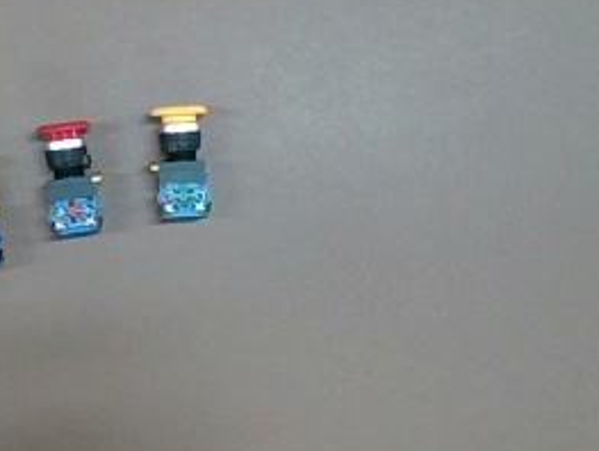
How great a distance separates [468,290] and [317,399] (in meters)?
0.14

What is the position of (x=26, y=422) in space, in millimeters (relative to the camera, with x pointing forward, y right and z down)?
(622, -200, 145)

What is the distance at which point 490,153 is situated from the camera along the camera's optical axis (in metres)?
0.66

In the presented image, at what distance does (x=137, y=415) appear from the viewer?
63.4cm

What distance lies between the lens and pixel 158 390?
636 millimetres

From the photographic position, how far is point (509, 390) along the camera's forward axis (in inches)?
26.54

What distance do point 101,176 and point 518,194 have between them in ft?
0.99

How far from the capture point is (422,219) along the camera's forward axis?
2.161 ft

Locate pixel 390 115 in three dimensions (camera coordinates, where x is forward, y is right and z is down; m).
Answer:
(0.652, 0.063, -0.078)

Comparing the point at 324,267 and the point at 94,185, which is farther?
the point at 324,267

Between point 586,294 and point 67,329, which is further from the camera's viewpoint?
point 586,294

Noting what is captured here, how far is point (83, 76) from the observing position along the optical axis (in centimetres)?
61.7

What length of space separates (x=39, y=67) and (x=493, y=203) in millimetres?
340

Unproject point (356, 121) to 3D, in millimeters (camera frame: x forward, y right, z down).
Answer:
(648, 39, -74)

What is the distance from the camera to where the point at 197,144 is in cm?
61.3

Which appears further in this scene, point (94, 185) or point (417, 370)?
point (417, 370)

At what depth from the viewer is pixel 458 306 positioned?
666 millimetres

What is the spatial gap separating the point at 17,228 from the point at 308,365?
23.5cm

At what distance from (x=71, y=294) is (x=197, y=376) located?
11.0 cm

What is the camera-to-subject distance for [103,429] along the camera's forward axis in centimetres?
63.1

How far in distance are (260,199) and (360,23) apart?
143mm
